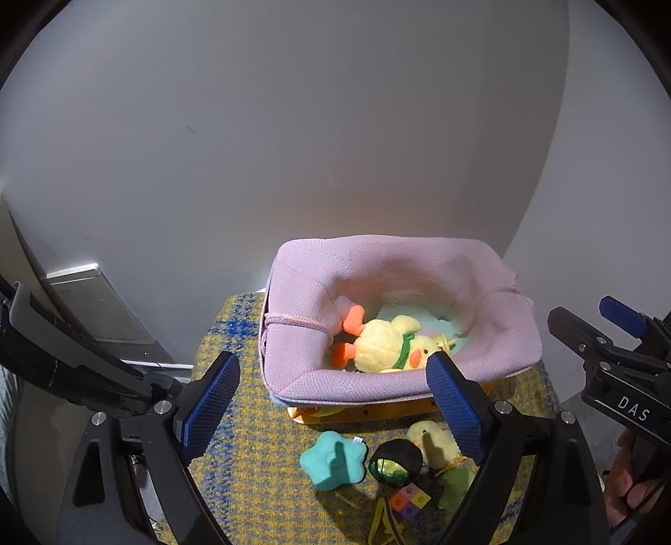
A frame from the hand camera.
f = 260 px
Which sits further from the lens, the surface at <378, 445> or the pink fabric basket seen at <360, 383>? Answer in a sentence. The surface at <378, 445> lies farther out.
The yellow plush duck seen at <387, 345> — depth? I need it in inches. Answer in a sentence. It's about 12.0 in away.
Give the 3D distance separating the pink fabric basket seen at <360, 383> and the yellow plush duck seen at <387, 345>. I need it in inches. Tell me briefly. Somewhere around 4.5 in.
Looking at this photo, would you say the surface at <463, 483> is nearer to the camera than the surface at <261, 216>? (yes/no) yes
